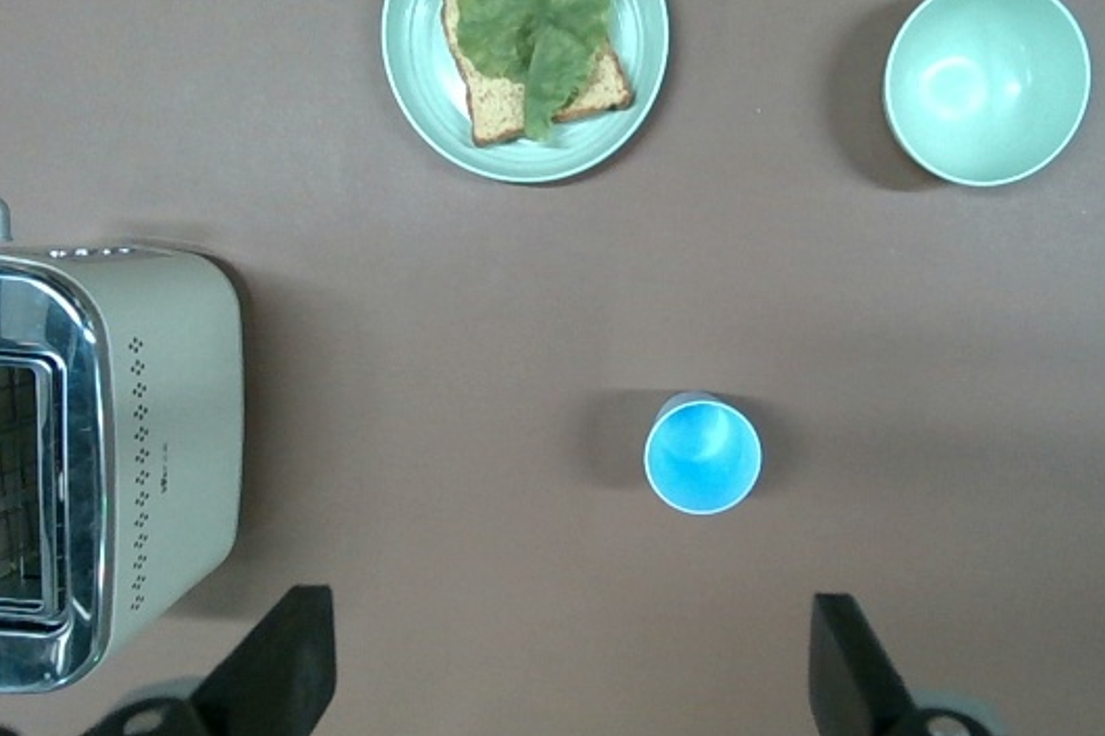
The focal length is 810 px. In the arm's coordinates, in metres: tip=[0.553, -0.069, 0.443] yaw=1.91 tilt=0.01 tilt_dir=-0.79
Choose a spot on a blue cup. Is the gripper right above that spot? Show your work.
Blue cup: at (704, 452)
Where the gripper would land: (618, 358)
Offset right in the image ≈ 0.063 m
Offset up in the image ≈ -0.070 m
Image right, in the arm's axes = (cos(yaw), sin(yaw)) = (cos(1.91), sin(1.91)) = (-0.333, 0.943)
Image up, in the arm's axes = (-sin(yaw), cos(yaw)) = (-0.943, -0.333)
Move = offset right × image right + offset up × image up = 0.063 × (-0.333, 0.943) + (-0.070) × (-0.943, -0.333) = (0.045, 0.083) m
Target = tip + move = (0.553, -0.069) + (0.045, 0.083) = (0.598, 0.014) m
Distance to move = √(0.045² + 0.083²) = 0.094 m
Lined up (within 0.02 m)? 0.094 ≥ 0.02, so no
